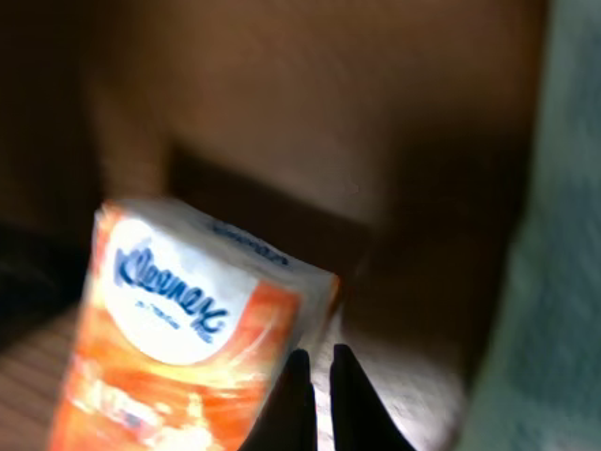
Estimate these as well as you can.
Operator: please estimate depth for point x=71, y=72
In metres, please. A rough figure will do.
Robot: 0.13
Operator: How much distance separates the camera from point x=379, y=89 in metres? A rough figure will do.
Robot: 0.11
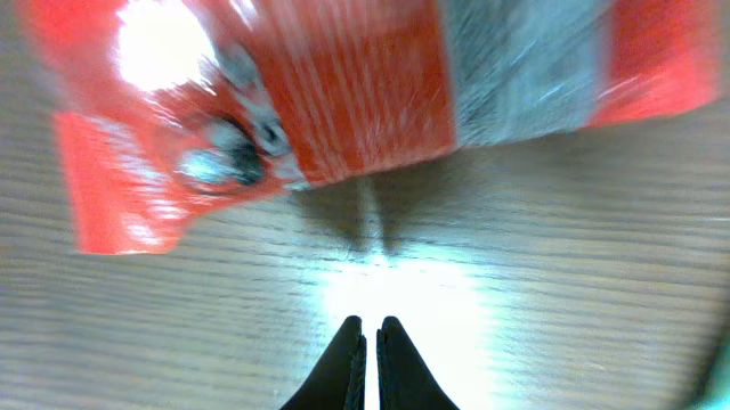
Operator: please estimate depth for point x=500, y=138
In metres, please. A rough figure will do.
Robot: 0.10
Operator: How much distance separates the camera from point x=144, y=382 in metres? A rough figure will do.
Robot: 0.14
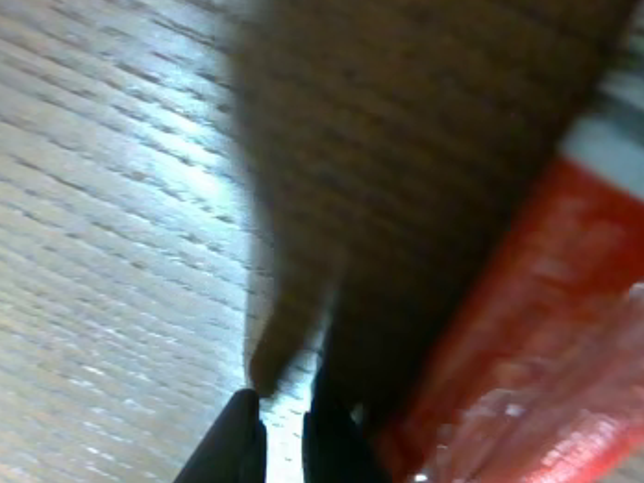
Operator: please estimate depth for point x=594, y=358
In metres, please. A rough figure will do.
Robot: 0.08
Operator: How much distance separates the camera from point x=187, y=243 in metres? A rough figure will do.
Robot: 0.08
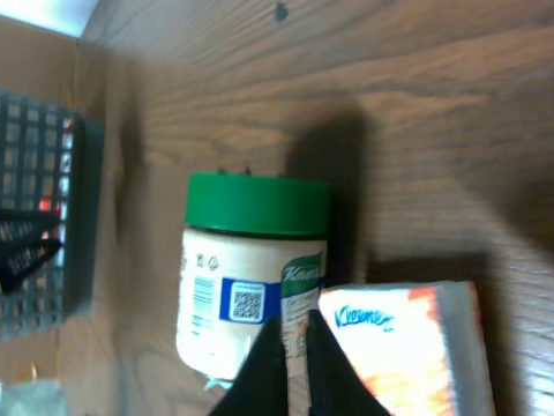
Operator: please estimate depth for point x=414, y=139
In metres, please. A rough figure will do.
Robot: 0.15
Operator: How much distance separates the camera from point x=191, y=289 in metres? A rough figure will do.
Robot: 0.16
